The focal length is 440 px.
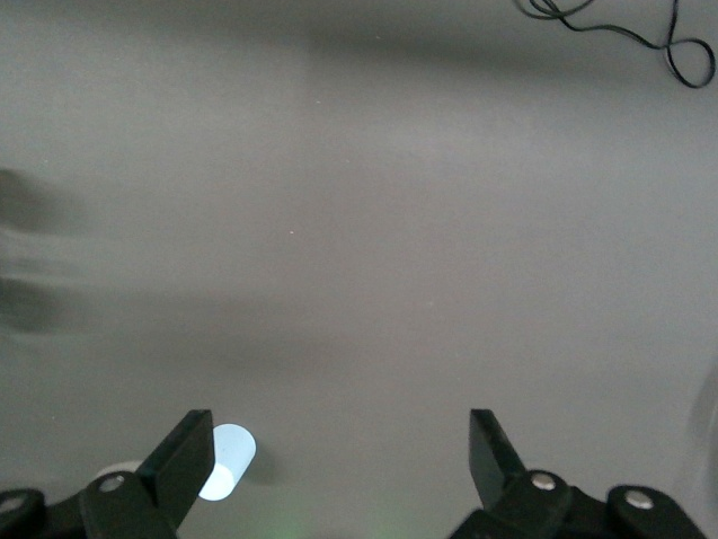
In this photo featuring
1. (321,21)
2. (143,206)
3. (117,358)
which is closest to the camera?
(321,21)

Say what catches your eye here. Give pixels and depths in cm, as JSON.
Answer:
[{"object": "blue cup", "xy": [228, 462], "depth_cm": 57.8}]

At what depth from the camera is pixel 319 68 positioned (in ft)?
1.813

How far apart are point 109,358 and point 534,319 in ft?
2.020

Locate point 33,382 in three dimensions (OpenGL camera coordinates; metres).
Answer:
(-0.478, -0.166, -0.636)

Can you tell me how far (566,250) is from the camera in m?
0.603

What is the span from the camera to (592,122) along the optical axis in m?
0.569

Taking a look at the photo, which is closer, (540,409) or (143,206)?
(143,206)

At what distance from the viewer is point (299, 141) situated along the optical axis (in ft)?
1.871

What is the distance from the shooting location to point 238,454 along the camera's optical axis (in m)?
0.610

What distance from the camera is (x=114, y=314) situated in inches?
24.23

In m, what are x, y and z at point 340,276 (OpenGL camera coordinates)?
(-0.025, -0.010, -0.607)

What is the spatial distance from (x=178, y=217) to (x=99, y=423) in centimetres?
34.0

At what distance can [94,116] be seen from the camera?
1.845 feet

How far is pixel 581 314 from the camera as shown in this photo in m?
0.621

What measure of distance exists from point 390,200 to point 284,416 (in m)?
0.354

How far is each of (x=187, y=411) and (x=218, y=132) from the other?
0.403 m

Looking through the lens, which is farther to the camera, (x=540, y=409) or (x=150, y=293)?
(x=540, y=409)
